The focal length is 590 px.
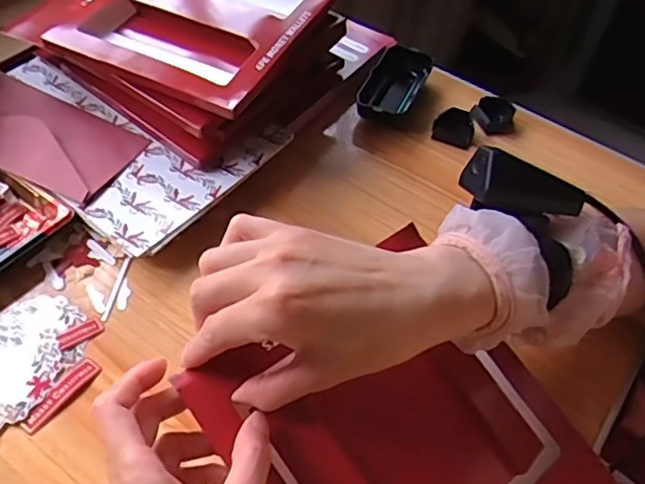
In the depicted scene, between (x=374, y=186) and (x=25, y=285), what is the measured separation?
29.7cm

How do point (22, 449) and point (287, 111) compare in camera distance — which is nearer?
point (22, 449)

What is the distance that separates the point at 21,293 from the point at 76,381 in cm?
9.2

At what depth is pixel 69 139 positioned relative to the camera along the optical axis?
0.500 m

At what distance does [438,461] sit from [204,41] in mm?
389

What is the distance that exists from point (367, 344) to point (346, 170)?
281 mm

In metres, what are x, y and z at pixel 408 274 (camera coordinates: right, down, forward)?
(0.044, 0.017, 0.306)

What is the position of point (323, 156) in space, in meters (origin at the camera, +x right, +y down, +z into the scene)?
(0.001, -0.079, 0.551)

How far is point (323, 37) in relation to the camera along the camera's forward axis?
1.908 feet

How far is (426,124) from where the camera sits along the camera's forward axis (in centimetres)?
59.9

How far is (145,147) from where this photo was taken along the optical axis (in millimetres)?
515

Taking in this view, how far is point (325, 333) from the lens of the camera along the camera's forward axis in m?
0.281

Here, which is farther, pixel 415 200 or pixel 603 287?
pixel 415 200

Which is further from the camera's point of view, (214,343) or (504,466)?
(504,466)

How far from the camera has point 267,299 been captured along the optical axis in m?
0.274

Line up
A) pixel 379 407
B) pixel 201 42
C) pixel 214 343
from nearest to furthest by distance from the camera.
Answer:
pixel 214 343 → pixel 379 407 → pixel 201 42

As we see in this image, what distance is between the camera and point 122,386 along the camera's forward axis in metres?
0.300

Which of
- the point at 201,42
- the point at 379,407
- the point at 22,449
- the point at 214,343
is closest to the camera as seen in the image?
the point at 214,343

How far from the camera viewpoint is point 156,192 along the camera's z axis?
1.584ft

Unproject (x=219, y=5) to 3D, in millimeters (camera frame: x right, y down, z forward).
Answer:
(-97, -224, 561)

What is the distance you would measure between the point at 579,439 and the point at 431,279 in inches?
6.85

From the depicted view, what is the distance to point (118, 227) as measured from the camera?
457mm

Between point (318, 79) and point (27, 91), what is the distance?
0.889 feet
